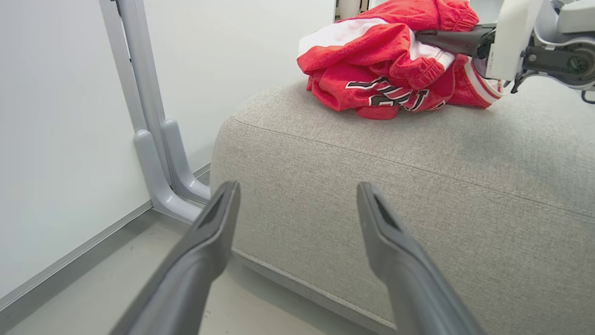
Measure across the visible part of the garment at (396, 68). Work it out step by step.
True span ≈ 12.4 cm
Endpoints: (376, 7), (411, 110)
Span in the image = sqrt((411 - 376)^2 + (110 - 7)^2) = 109 px
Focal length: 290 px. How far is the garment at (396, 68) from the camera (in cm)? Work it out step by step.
Distance = focal length * true span / span in the image = 290 * 12.4 / 109 = 33.0 cm
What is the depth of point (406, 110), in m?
0.351
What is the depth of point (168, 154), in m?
0.616
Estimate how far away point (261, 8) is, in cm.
77.6
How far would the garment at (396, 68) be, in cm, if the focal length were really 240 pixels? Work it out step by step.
Distance = focal length * true span / span in the image = 240 * 12.4 / 109 = 27.3 cm
